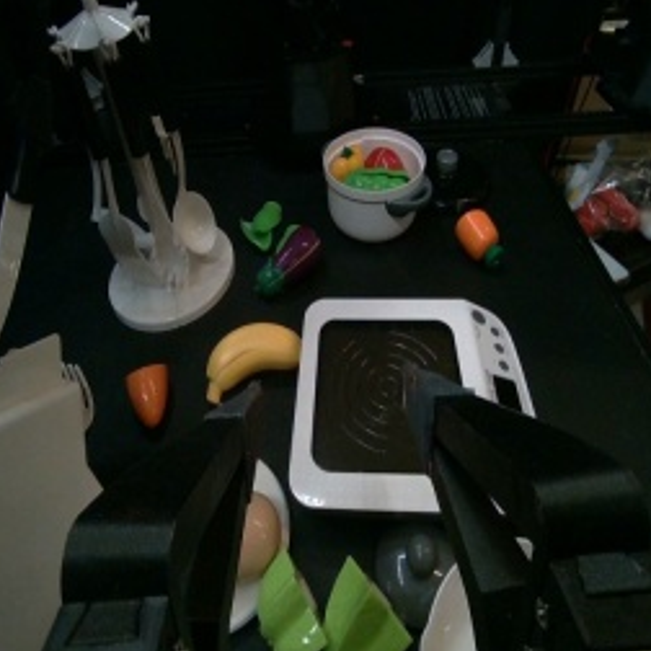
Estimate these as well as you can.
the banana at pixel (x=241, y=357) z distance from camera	346 mm.
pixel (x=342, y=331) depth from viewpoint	344 mm.
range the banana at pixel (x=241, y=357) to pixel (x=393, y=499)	157 mm.
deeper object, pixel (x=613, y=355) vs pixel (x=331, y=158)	Pixel (x=331, y=158).
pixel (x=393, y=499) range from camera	260 mm.
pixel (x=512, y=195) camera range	493 mm.
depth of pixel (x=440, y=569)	245 mm.
